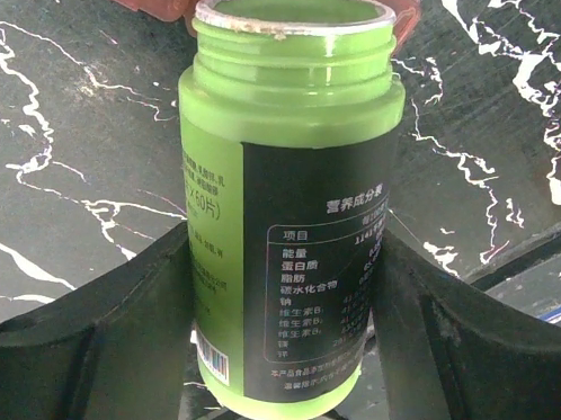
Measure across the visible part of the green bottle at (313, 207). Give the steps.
Real size ≈ 4.4 cm
Edge pixels: (187, 207), (385, 207)
Size in the image = 385 - 187 = 198 px
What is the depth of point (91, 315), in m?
0.08
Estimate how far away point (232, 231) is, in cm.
10.2
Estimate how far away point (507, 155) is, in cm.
21.3
